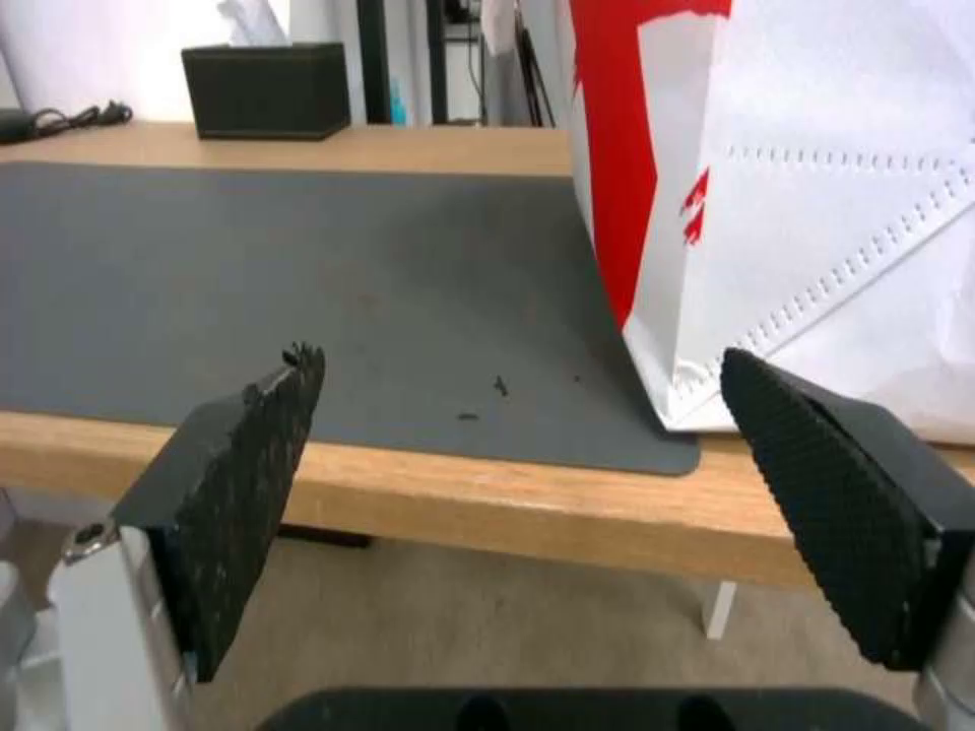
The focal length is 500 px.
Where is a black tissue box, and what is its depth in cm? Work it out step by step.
Location: (259, 92)
Edges: (190, 94), (346, 90)
Span in the image = sqrt((346 - 190)^2 + (94 - 90)^2) = 156 px
Real span ≈ 22.8 cm
Distance from the camera = focal length * real span / span in the image = 500 * 22.8 / 156 = 73.1 cm
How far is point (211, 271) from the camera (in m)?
0.381
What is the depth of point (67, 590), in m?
0.062
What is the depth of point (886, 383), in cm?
21.1
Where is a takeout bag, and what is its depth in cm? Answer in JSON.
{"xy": [773, 153], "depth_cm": 19.1}
